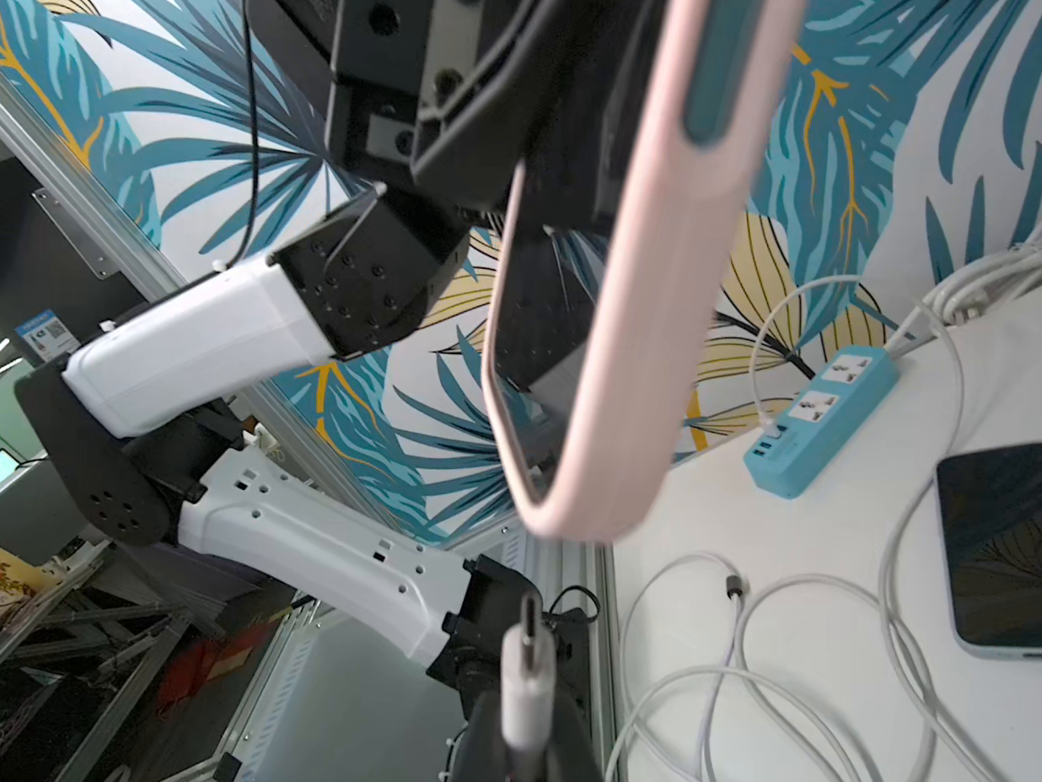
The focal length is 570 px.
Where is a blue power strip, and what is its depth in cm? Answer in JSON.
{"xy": [847, 391], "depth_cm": 51.3}
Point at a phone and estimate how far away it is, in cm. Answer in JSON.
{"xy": [1033, 601], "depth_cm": 33.0}
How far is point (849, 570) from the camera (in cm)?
42.2
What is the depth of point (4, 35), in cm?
55.3
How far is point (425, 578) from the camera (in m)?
0.400
